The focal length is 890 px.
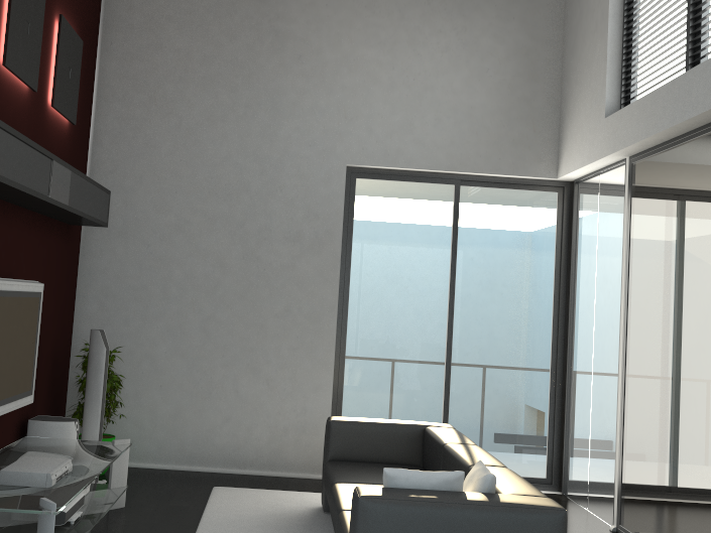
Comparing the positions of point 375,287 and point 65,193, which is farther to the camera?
point 375,287

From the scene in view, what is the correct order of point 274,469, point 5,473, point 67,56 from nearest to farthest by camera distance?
point 5,473
point 67,56
point 274,469

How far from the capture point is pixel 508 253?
8.00m

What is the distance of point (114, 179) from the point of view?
762cm

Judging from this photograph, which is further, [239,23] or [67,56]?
[239,23]

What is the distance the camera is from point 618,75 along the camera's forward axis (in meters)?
6.83

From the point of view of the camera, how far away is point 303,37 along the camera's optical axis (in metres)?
7.81

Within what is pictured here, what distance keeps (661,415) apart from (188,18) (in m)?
4.99

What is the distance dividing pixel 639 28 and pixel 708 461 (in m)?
3.07

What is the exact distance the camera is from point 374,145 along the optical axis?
7818 millimetres

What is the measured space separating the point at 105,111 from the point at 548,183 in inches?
156

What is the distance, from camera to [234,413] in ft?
25.0

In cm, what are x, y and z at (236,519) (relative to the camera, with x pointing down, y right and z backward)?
(168, -79, -599)

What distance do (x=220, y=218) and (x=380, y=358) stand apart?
1.85 meters

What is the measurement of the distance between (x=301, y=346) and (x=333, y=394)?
1.69 feet

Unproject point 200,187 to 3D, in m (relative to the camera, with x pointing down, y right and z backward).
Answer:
(-0.68, -1.35, -7.68)

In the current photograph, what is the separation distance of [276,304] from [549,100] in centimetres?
300

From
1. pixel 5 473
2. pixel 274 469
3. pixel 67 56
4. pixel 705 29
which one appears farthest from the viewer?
pixel 274 469

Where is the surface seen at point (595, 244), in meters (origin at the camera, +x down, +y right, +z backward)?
(-0.18, 1.93, -7.36)

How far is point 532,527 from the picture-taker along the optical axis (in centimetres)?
393

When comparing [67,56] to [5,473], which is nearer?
[5,473]

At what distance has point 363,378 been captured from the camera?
7831 mm

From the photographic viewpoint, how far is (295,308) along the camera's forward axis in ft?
25.3
